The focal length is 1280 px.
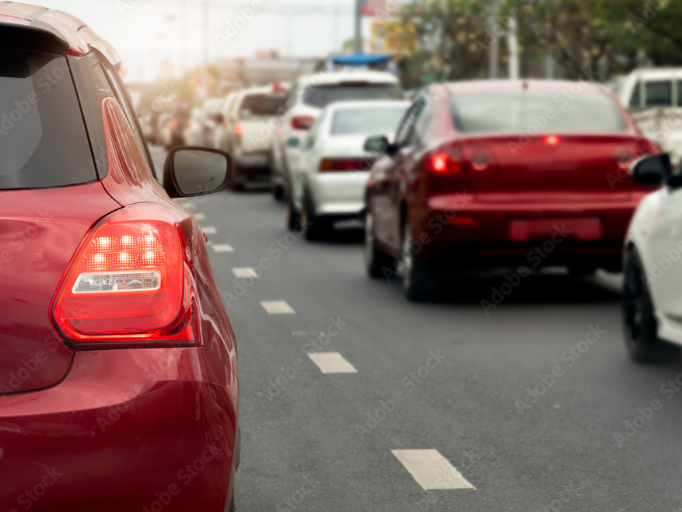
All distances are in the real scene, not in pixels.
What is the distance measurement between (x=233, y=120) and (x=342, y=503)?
20.2 metres

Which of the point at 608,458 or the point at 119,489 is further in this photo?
the point at 608,458

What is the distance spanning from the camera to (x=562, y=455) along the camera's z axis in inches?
198

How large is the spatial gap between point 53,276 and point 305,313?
6.22 metres

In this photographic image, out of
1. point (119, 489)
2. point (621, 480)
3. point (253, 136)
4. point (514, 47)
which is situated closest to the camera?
point (119, 489)

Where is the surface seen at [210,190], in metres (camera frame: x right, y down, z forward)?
(-0.43, -0.21, 4.18)

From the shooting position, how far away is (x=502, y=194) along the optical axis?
872 centimetres

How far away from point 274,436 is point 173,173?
1.59m

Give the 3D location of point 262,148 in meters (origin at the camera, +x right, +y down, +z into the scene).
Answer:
(-1.41, -1.93, 23.03)

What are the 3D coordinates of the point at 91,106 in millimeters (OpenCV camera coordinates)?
(-579, -347, 2980)

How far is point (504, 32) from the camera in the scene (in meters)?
35.9

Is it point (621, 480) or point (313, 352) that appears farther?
point (313, 352)

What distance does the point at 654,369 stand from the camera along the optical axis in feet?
22.6

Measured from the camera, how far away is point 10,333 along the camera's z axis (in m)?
2.66

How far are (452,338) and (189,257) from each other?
4.97 meters

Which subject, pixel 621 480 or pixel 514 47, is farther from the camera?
pixel 514 47

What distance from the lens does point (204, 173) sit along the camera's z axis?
13.4ft

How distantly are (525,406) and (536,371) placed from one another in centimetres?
87

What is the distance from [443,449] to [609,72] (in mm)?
33389

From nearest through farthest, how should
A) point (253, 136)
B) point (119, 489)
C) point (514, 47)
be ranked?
point (119, 489), point (253, 136), point (514, 47)

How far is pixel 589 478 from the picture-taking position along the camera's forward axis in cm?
470

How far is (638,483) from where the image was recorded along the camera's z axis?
4.63m

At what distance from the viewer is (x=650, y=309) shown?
22.5 feet
